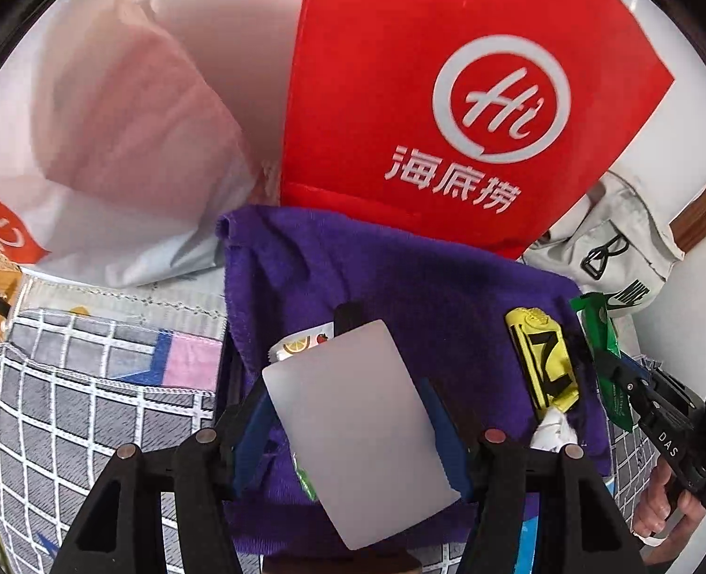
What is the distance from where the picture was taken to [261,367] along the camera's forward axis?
14.6 cm

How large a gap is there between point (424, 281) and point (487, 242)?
6.6 cm

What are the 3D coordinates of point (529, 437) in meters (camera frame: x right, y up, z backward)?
(0.147, -0.122, -0.182)

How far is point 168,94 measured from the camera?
0.090 meters

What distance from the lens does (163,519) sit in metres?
0.105

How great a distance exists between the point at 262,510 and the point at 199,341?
0.114m

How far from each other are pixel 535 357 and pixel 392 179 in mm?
186

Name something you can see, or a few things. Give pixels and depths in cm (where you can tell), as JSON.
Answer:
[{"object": "grey checked cloth", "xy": [82, 402]}, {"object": "small fruit-printed packet", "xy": [302, 344]}, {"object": "white plastic bag", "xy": [119, 144]}, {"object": "frosted translucent pouch", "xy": [358, 431], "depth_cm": 9.0}]

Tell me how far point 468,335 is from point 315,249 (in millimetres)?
138

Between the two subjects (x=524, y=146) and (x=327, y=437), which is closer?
(x=327, y=437)

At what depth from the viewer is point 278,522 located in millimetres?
114

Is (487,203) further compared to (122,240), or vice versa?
(487,203)

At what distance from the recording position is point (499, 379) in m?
0.205

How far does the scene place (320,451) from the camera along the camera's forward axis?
87 millimetres

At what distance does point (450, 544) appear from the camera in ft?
0.424

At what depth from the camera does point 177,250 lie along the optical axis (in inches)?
6.06

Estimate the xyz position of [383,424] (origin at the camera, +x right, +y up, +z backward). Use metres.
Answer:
(0.011, -0.048, -0.092)

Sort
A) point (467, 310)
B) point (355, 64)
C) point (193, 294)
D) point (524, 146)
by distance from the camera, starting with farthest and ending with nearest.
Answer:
point (467, 310) > point (193, 294) > point (524, 146) > point (355, 64)
